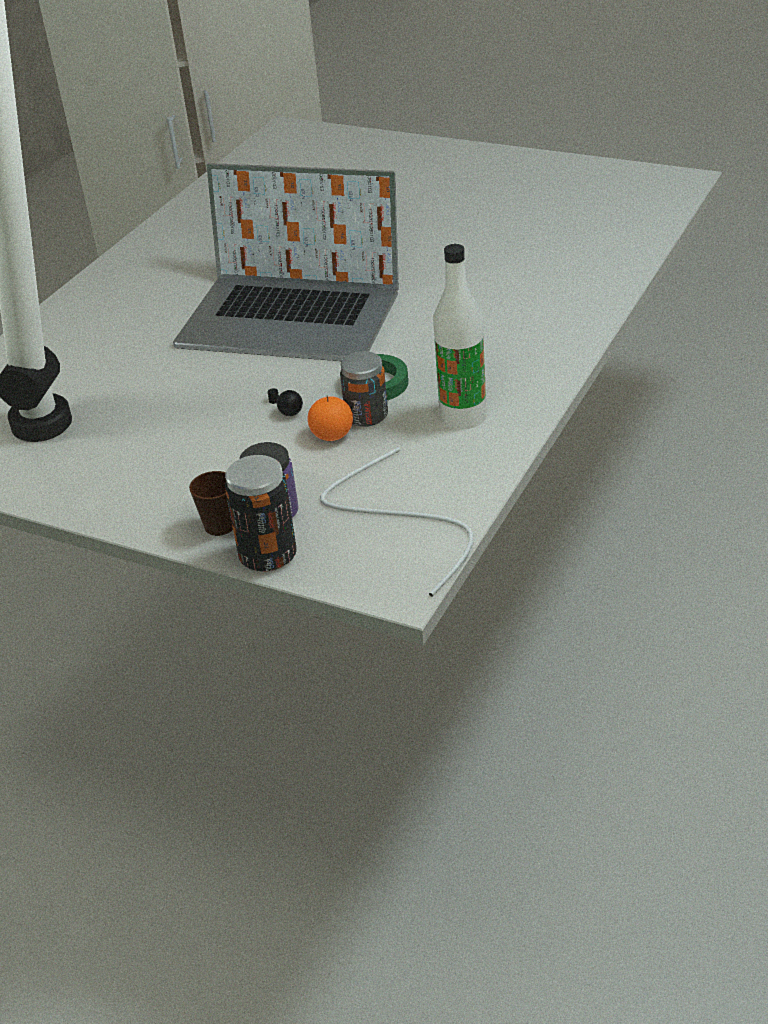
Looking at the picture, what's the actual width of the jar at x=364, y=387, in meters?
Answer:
Around 0.07 m across.
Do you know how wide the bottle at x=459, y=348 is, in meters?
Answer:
Something like 0.07 m.
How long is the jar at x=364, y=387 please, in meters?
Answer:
0.12 m, roughly.
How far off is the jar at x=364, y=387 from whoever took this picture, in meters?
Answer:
I'd estimate 2.18 m.
